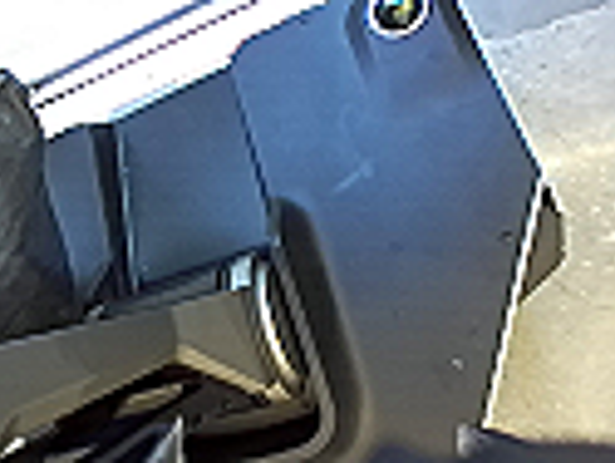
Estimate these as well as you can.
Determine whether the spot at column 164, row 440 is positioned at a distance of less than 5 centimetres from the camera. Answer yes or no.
no

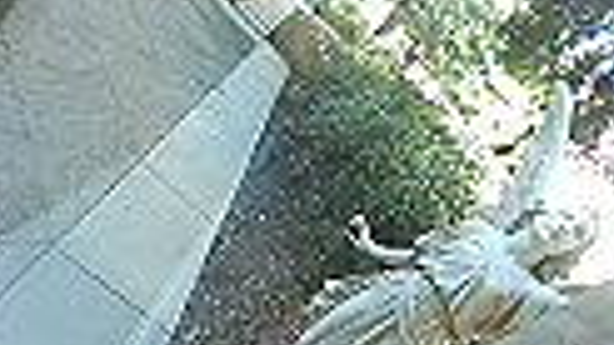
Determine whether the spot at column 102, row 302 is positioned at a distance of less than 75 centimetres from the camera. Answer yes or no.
no

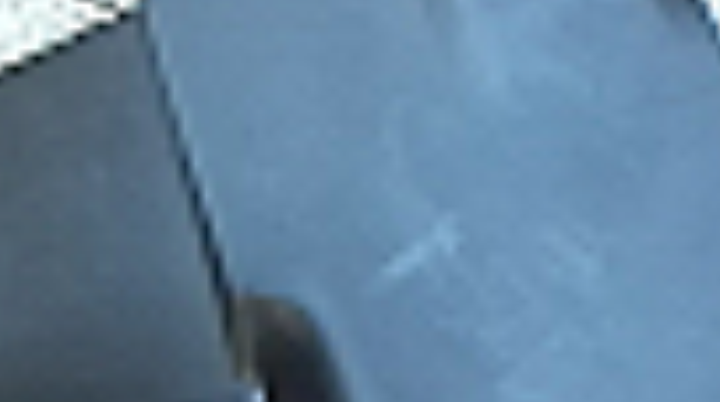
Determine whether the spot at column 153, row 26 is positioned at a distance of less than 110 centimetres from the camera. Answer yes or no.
yes

